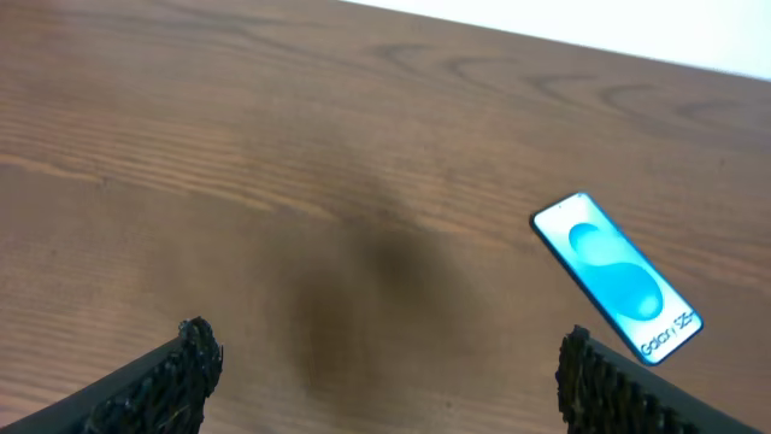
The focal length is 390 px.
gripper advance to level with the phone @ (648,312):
196 millimetres
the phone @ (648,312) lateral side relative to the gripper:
right
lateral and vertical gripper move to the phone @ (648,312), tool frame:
right by 226 millimetres, down by 150 millimetres
